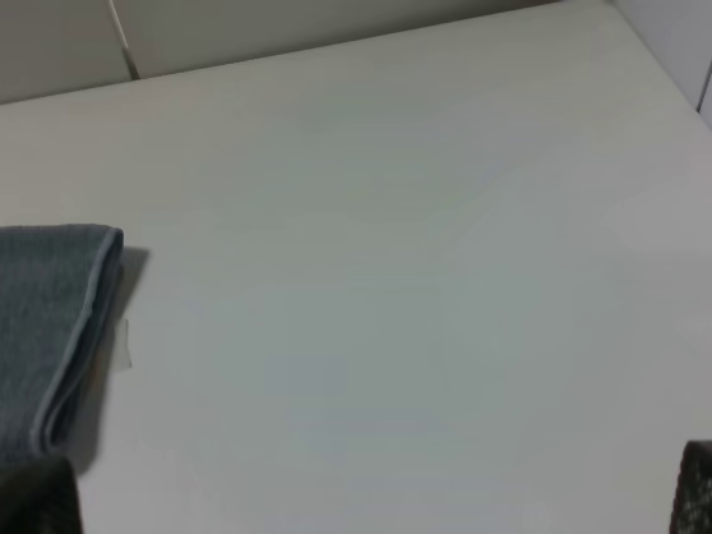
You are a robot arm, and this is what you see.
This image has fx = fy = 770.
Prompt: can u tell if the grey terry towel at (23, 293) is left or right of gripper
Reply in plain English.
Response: It's left for the grey terry towel.

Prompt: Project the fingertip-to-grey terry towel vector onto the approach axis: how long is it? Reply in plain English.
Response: 36.0 centimeters or so.

